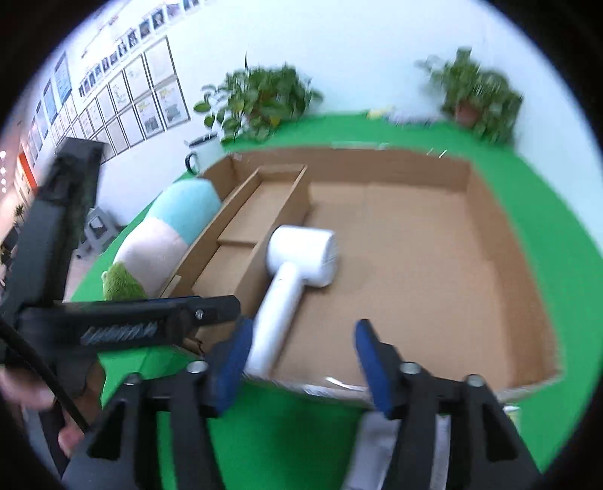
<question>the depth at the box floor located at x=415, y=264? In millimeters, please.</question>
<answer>239mm</answer>
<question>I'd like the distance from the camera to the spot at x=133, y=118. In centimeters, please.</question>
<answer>106.6cm</answer>
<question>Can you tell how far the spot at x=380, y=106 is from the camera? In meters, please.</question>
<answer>0.846m</answer>
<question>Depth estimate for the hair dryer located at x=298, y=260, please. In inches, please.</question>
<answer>8.5in</answer>
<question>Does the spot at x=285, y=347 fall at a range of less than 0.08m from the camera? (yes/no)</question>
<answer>no</answer>
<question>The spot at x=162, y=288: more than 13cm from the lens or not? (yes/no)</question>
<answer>yes</answer>
